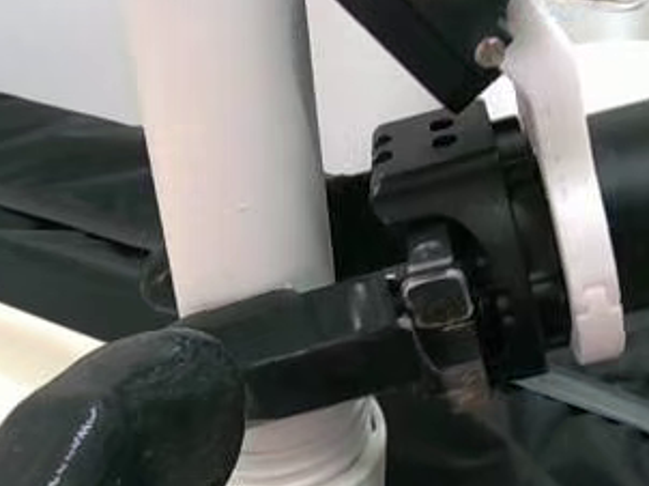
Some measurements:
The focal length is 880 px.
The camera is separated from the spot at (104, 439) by 7.1 cm.
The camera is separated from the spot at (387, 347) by 16.3 cm.
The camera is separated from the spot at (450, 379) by 16.6 cm.
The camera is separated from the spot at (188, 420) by 8.5 cm.
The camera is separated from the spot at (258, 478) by 19.7 cm.
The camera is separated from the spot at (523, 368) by 17.6 cm.
